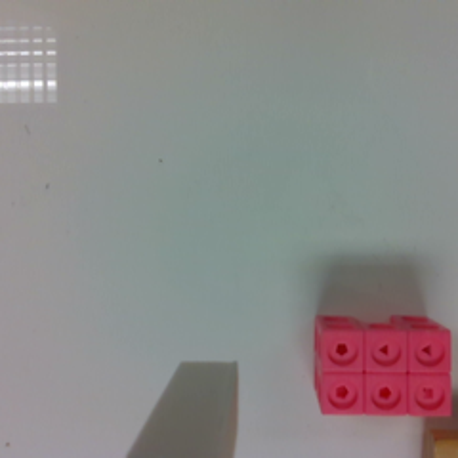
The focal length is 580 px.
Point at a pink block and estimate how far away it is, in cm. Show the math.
Location: (430, 390)
Endpoints: (409, 395), (451, 395)
Apparent size = 451 − 409 = 42 px
Actual size ≈ 1.9 cm
Distance = focal length × actual size / apparent size = 580 × 1.9 / 42 = 26.2 cm
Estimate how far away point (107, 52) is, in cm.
30.2
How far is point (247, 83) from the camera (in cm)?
30.2
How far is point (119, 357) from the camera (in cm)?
30.6
